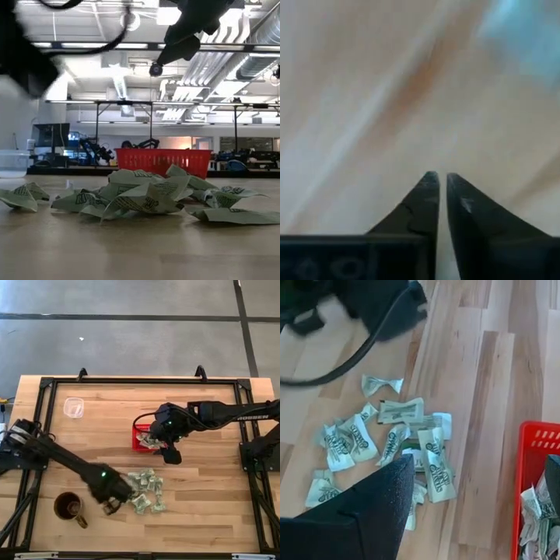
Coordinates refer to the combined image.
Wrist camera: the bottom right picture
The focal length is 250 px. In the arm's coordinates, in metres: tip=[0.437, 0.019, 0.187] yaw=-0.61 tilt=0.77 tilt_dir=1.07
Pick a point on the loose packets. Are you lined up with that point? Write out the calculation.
Loose packets: pixel (387, 447)
Where the gripper would land if lowered vertically: (485, 503)
Error right in the image ≈ -0.117 m
Error up in the image ≈ 0.064 m
Image right, in the arm's axes = (cos(yaw), sin(yaw)) = (cos(-0.61), sin(-0.61)) = (0.820, -0.573)
Image up, in the arm's axes = (-sin(yaw), cos(yaw)) = (0.573, 0.820)
Move = error right × image right + error up × image up = -0.117 × (0.820, -0.573) + 0.064 × (0.573, 0.820) = (-0.059, 0.120) m
Target = tip + move = (0.437, 0.019) + (-0.059, 0.120) = (0.378, 0.139) m
Distance to move = √((-0.059)² + 0.120²) = 0.134 m
Lined up (within 0.02 m)? 0.134 ≥ 0.02, so no
